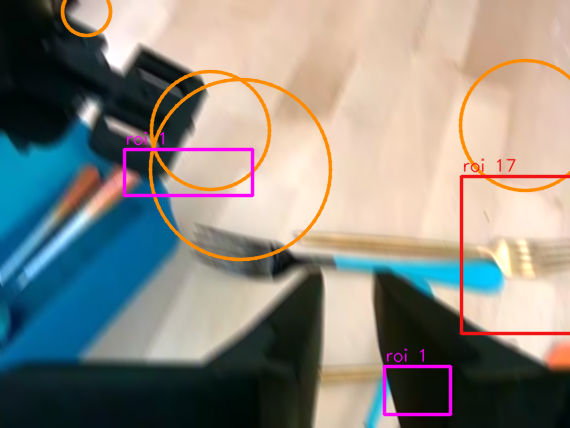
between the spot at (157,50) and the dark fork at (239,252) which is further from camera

The spot at (157,50)

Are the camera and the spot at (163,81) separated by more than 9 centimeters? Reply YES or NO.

YES

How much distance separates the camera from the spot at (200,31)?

37.3 centimeters

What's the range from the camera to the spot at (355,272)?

25.6 centimeters

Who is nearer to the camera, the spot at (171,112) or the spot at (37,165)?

The spot at (171,112)

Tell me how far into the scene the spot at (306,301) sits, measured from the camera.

8.2 centimeters

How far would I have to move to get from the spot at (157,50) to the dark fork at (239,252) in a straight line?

22.1 centimeters

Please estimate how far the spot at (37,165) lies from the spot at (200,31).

19.2 centimeters

